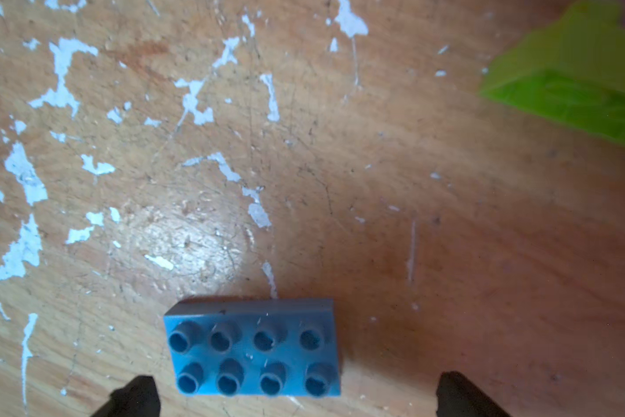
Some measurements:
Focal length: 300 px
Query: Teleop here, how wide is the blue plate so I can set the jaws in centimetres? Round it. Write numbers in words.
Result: three centimetres
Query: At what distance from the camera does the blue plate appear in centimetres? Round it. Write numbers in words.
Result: eleven centimetres
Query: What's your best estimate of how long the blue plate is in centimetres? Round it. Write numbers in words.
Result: six centimetres
